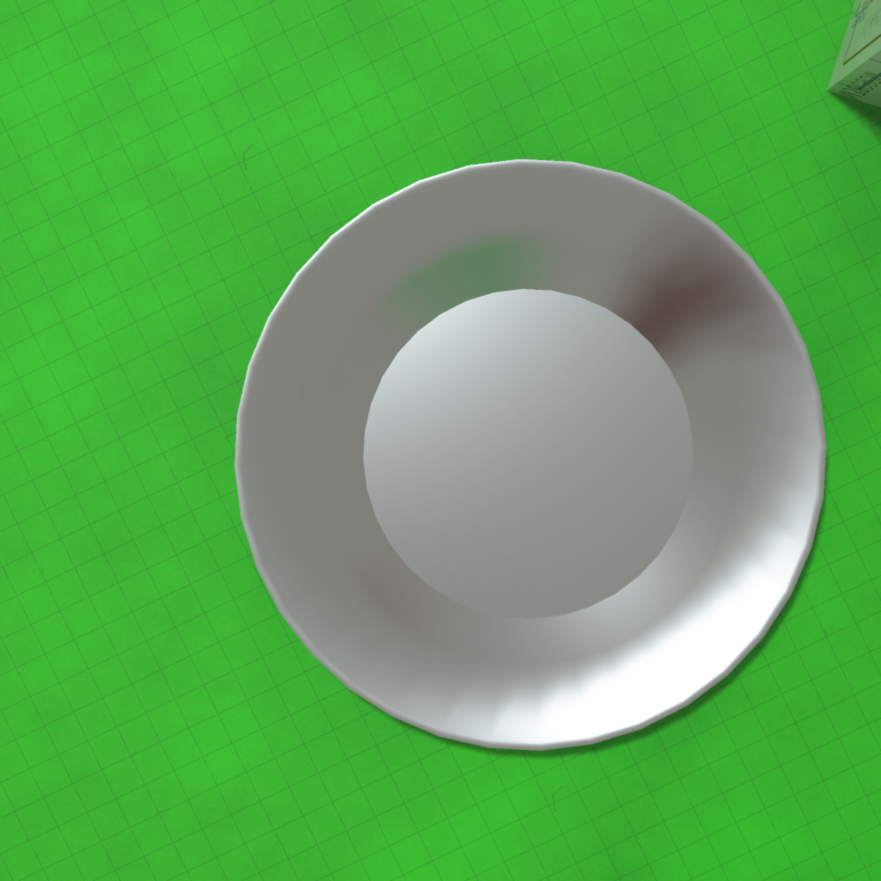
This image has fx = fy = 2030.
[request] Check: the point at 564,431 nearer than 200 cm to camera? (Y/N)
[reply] Y.
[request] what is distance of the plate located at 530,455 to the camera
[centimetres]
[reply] About 74.4 cm from the camera.
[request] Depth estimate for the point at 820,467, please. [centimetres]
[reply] Somewhere near 72.6 cm.
